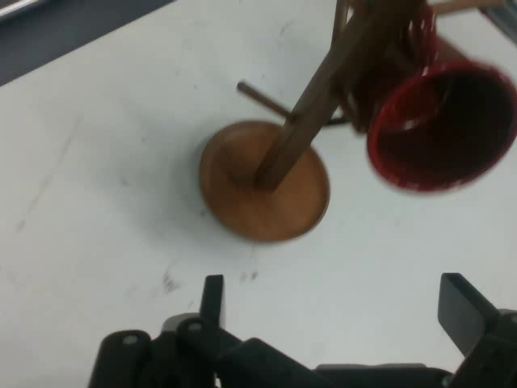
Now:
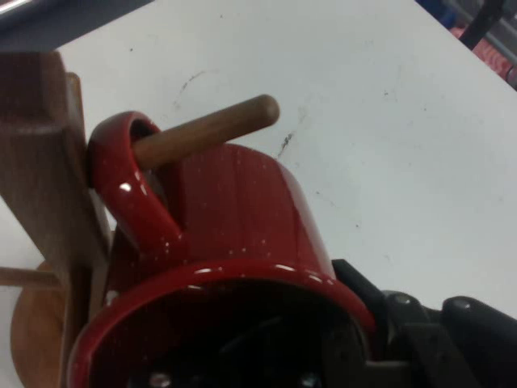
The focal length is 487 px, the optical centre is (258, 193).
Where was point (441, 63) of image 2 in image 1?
[465, 21]
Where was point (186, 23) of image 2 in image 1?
out of view
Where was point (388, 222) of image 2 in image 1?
hidden
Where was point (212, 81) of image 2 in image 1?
[303, 25]
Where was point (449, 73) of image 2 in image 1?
[471, 29]
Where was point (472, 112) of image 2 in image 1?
[489, 59]
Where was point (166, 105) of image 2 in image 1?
[272, 41]
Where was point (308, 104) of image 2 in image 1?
hidden
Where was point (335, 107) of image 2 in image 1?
hidden
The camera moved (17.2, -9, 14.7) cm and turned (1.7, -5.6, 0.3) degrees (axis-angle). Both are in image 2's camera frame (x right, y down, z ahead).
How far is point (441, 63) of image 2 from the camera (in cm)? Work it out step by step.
Same point in image 1: (465, 21)
Lens distortion: small
Without the rotation = (465, 21) rotated by (-1.7, 5.6, -0.3) degrees = (520, 28)
Disparity in x = 520 - 441 = 79 px
Pixels from centre = 520 - 258 = 262 px
Depth = (focal length × move right - pixels from centre × move ahead) / disparity = (487 × 17.2 - 262 × 14.7) / 79 = (8376.4 - 3851.4) / 79 = 4525 / 79 = 57.3 cm
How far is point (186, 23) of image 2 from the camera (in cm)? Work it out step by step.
Same point in image 1: out of view, so can't triangulate
Estimated depth ≈ 53.8 cm
